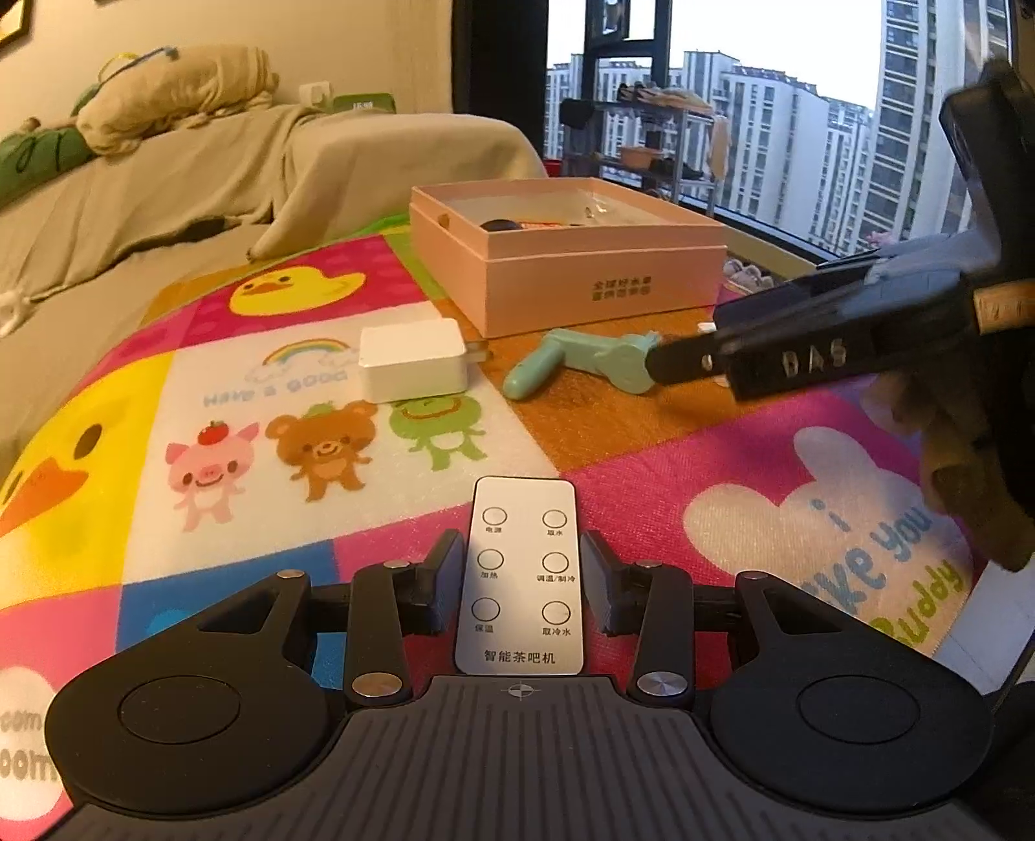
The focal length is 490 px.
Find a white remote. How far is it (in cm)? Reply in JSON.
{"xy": [519, 623], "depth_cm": 13.1}
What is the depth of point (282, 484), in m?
0.193
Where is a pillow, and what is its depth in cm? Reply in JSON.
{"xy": [185, 86], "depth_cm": 66.6}
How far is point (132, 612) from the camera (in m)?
0.133
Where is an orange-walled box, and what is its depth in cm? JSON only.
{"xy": [598, 249], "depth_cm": 29.3}
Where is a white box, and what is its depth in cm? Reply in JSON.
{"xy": [411, 360], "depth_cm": 23.3}
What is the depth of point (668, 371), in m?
0.179
